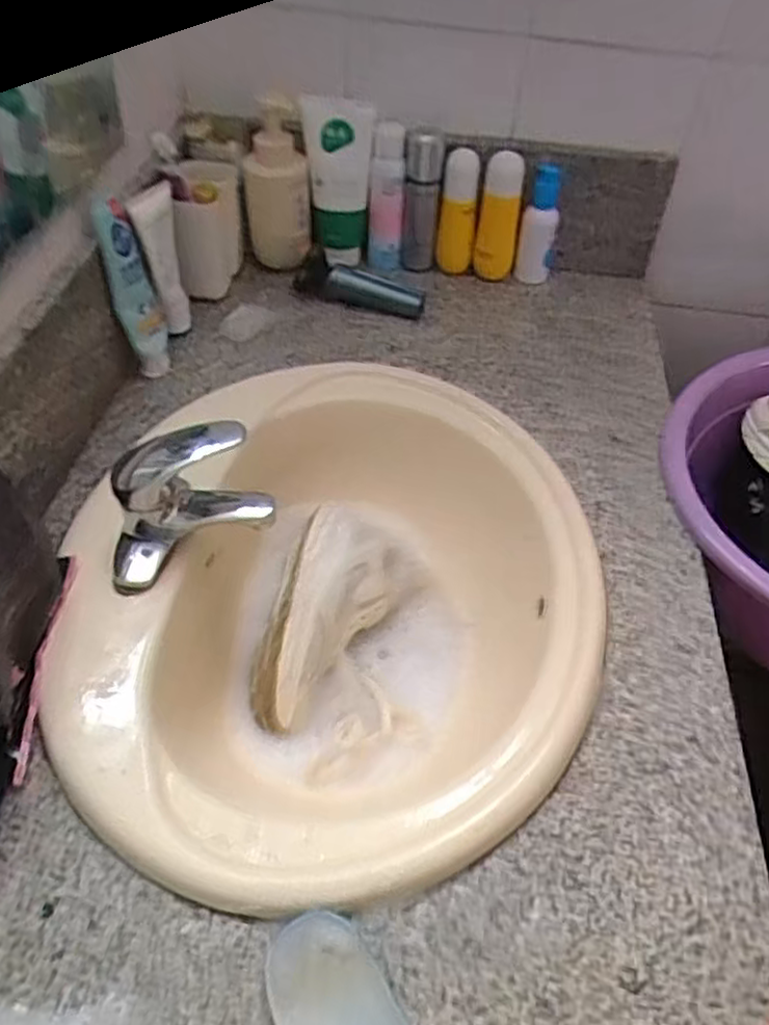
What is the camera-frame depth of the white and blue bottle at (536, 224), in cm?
93.1
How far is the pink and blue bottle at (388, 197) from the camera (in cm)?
92.5
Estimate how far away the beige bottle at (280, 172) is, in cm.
91.1
